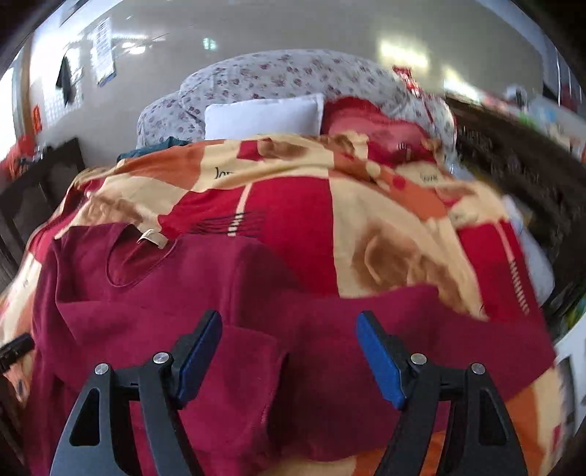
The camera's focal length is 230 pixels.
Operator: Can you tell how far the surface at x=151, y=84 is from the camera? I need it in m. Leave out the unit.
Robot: 0.793
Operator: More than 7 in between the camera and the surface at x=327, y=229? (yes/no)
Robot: Yes.
